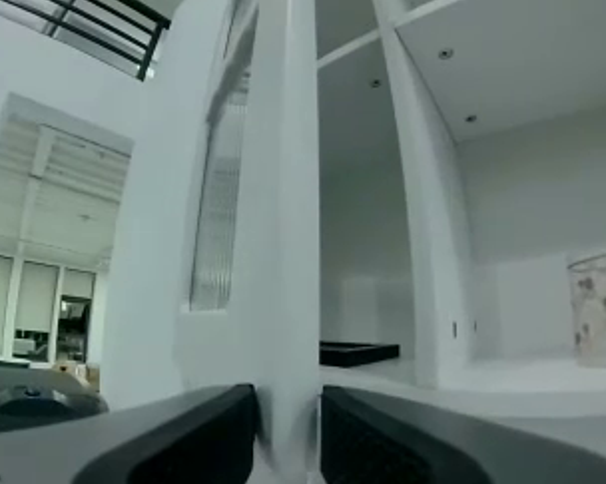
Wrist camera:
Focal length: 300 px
**Question:** Tell me how far into the scene the point at (122, 301) sits, measured from the camera.
**Answer:** It's about 1.154 metres away.

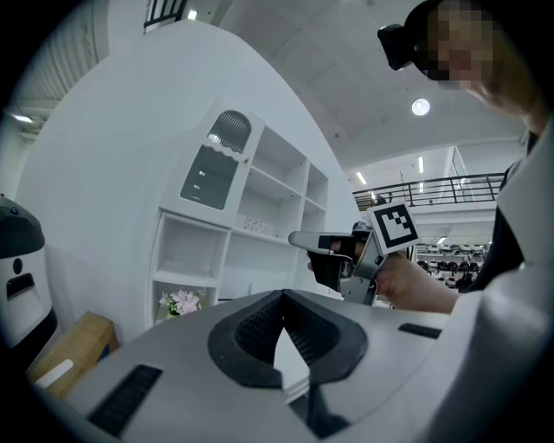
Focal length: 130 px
**Question:** Tell me how far into the scene the point at (374, 234) sits, measured from the camera.
**Answer:** It's about 0.142 metres away.

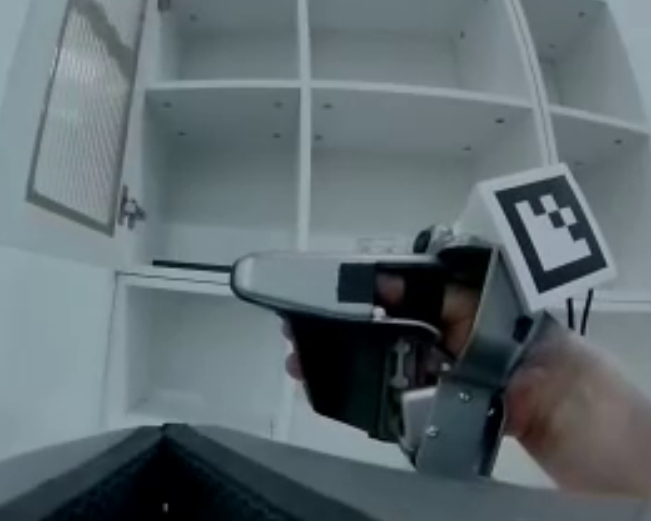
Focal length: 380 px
**Question:** Tell me how far into the scene the point at (486, 319) sits, measured from the camera.
**Answer:** It's about 0.175 metres away.

